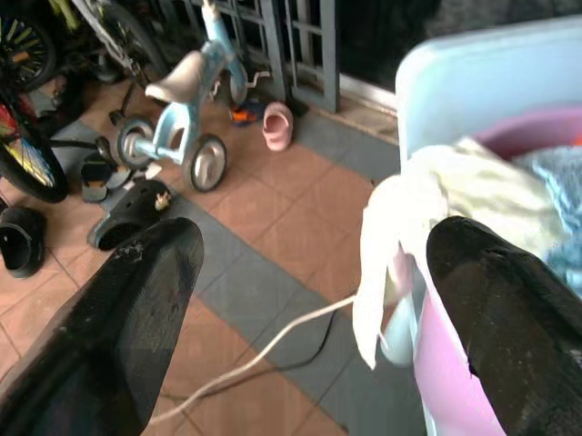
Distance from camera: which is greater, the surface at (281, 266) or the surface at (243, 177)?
The surface at (243, 177)

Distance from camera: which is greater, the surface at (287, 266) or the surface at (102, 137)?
The surface at (102, 137)

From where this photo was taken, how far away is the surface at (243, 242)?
101.0 cm

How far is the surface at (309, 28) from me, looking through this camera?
107.4 cm

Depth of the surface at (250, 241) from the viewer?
101.0 cm

